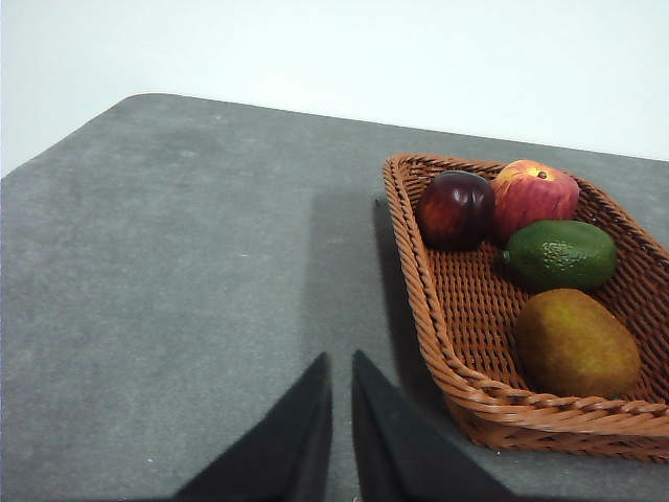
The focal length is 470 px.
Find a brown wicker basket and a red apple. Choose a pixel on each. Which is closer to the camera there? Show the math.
Brown wicker basket: pixel (465, 305), depth ≈ 33.7 cm
Red apple: pixel (533, 192), depth ≈ 37.3 cm
Depths: 33.7 < 37.3
Closer to the camera: brown wicker basket
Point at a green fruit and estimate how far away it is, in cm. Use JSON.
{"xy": [551, 253], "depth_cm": 33.6}
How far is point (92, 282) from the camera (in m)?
0.317
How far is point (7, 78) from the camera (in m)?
0.659
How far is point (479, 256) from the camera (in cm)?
39.6
